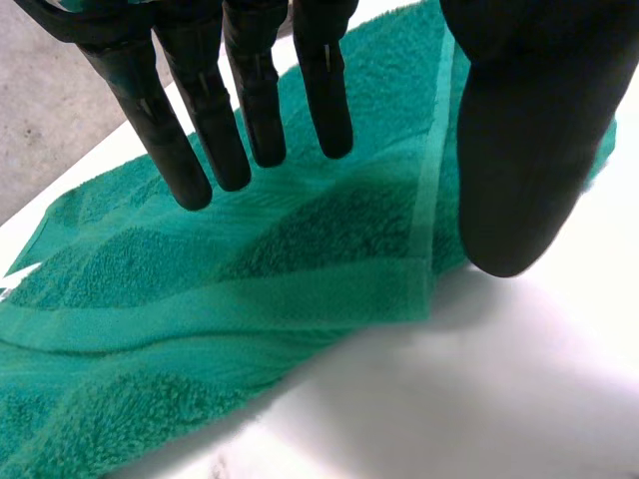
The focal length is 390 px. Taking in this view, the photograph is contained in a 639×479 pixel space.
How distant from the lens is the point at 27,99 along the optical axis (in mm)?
622

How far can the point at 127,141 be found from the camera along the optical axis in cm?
58.0

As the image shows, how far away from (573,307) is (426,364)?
77mm

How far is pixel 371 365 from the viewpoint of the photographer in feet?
0.670

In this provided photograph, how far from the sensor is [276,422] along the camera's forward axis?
201 millimetres

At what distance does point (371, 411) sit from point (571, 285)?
12.0cm

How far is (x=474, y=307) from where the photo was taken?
0.677ft

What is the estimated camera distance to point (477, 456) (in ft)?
0.546

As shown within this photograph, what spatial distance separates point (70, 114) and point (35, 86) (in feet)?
0.196

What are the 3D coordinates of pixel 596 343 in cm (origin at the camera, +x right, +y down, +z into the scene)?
(12.7, 4.7, 17.9)

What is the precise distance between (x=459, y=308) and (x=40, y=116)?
724 millimetres

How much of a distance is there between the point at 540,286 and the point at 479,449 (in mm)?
88

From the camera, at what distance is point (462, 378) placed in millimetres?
187

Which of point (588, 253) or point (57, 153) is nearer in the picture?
point (588, 253)

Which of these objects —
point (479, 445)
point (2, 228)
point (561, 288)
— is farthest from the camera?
point (2, 228)

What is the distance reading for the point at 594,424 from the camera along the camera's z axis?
6.35 inches

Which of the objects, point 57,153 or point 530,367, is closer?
point 530,367

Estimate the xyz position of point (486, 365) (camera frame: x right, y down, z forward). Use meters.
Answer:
(0.080, 0.059, 0.188)

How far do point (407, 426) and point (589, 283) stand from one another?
116 mm

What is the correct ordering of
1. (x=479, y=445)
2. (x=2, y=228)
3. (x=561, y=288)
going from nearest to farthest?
(x=479, y=445) < (x=561, y=288) < (x=2, y=228)

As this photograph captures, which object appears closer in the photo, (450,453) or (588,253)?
(450,453)

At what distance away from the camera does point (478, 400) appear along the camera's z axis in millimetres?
180

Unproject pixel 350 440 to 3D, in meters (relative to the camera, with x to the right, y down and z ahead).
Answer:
(0.014, 0.094, 0.185)
